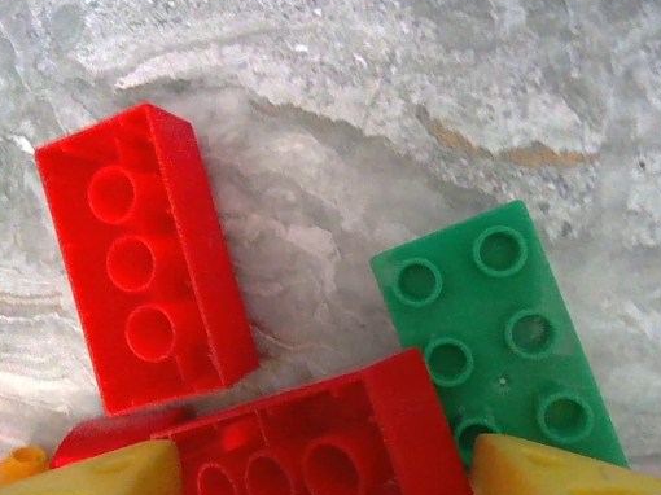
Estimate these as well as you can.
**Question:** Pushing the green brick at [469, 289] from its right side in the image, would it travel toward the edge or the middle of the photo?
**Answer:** The middle

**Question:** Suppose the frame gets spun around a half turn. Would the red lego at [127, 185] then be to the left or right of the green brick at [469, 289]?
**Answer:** Right

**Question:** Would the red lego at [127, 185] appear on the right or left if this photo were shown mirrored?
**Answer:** Right

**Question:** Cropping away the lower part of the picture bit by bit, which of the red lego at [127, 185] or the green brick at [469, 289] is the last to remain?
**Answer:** The red lego

